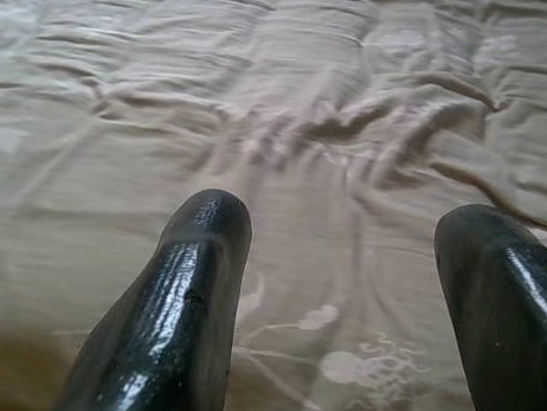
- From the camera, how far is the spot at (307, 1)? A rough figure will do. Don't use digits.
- Sixty-five centimetres
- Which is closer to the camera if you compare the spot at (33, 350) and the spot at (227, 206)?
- The spot at (227, 206)
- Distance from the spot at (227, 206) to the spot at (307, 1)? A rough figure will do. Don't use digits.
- Sixty-two centimetres
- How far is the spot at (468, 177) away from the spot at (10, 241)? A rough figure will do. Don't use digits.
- Forty centimetres
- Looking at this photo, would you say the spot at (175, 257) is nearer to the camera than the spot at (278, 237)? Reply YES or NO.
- YES
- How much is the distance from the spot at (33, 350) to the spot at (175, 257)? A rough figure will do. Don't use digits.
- Thirty-three centimetres
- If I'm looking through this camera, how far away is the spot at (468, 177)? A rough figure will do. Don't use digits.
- Forty-three centimetres
